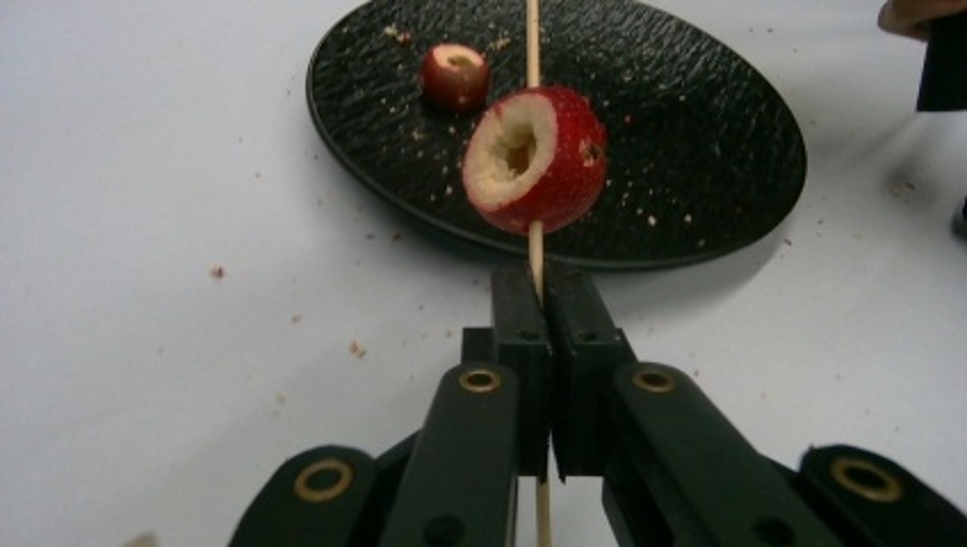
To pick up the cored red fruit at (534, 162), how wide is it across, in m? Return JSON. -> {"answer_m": 0.027}
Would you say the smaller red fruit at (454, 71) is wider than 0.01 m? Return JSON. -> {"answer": true}
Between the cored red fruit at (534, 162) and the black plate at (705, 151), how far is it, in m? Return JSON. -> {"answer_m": 0.151}
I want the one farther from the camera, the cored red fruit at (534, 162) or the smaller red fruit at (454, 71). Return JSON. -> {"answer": "smaller red fruit"}
